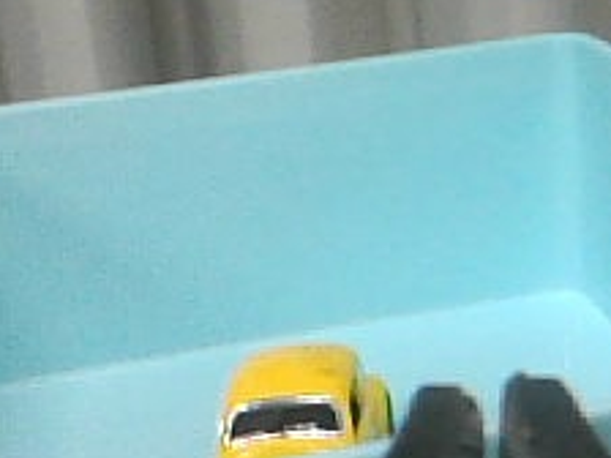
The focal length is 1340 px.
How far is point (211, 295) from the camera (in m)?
0.46
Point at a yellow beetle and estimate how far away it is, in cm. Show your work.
Location: (304, 399)
Edges: (220, 414), (384, 383)
Size in pixels = sqrt((384 - 220)**2 + (414 - 383)**2) = 167 px
Physical size ~ 4.6 cm
Distance from the camera = focal length * physical size / size in pixels = 1340 * 4.6 / 167 = 36.9 cm
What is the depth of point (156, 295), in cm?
45.8
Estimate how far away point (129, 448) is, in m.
0.40
